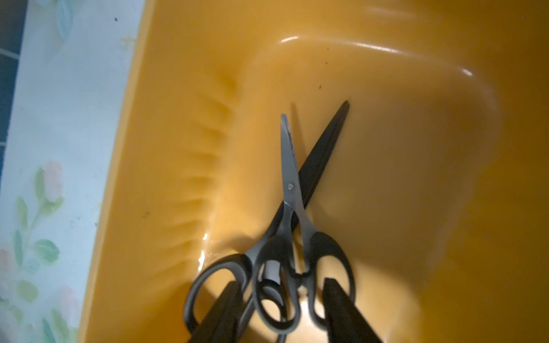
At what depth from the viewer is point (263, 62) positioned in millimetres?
124

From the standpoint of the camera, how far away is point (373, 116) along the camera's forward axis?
0.352ft

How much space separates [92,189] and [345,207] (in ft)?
0.772

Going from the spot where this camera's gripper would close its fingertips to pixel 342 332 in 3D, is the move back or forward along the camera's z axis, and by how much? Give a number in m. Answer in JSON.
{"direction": "back", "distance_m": 0.026}

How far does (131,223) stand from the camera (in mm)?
94

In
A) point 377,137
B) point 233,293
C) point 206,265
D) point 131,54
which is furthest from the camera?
point 131,54

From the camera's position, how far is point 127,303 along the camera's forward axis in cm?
10.6

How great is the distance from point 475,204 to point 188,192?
15.3 cm

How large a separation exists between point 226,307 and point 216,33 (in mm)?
117

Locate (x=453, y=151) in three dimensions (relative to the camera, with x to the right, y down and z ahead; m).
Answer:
(0.088, -0.012, 0.095)

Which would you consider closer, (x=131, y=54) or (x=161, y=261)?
(x=161, y=261)

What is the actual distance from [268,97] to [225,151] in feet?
0.148

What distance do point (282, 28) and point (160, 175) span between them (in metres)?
0.105

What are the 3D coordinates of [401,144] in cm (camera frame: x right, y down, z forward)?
(6.7, -1.6, 10.3)

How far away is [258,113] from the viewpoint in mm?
128

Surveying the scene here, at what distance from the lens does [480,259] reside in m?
0.090

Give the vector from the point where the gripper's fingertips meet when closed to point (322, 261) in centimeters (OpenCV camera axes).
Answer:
(2.7, -0.3, 2.0)

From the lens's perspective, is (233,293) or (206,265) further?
(206,265)

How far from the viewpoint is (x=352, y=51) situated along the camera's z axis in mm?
108

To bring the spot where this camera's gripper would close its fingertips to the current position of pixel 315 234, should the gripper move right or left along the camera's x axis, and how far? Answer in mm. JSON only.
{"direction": "right", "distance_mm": 22}

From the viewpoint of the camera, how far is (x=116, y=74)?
176 millimetres

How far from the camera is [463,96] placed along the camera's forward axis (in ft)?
0.308

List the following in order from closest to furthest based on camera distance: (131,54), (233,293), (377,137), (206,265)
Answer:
1. (233,293)
2. (377,137)
3. (206,265)
4. (131,54)

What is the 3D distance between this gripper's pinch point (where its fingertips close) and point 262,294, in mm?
28

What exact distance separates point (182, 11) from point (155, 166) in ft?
0.213

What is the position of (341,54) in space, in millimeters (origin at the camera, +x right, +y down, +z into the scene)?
(38, -65, 110)

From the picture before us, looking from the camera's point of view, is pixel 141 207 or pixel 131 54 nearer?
pixel 141 207
